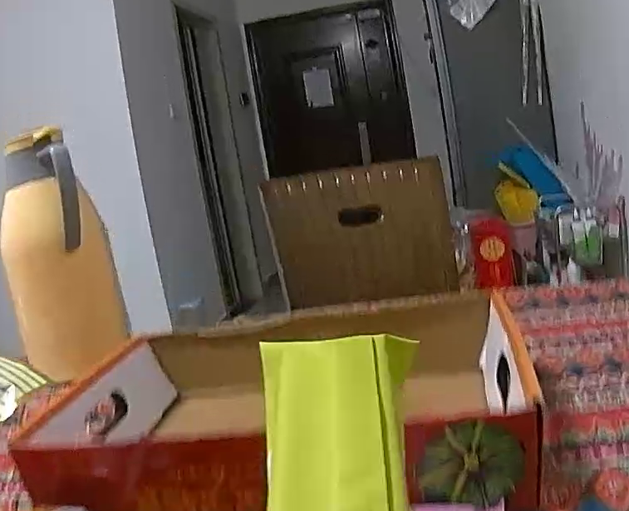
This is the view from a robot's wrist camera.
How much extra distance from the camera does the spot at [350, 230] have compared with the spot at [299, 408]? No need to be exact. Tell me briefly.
About 4 feet further away.
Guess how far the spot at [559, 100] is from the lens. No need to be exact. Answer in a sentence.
I'd say 9 feet.
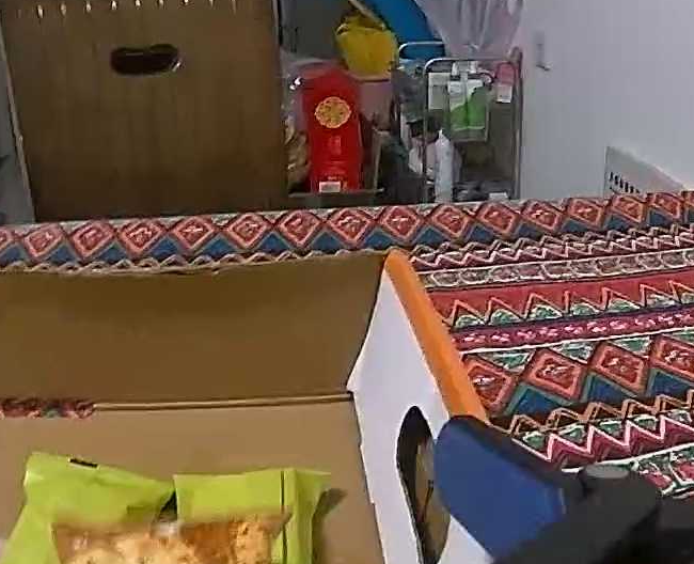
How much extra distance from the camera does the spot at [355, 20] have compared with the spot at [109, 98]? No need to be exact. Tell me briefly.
About 5 feet further away.
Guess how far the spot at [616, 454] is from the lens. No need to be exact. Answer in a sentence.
I'd say 1 foot.
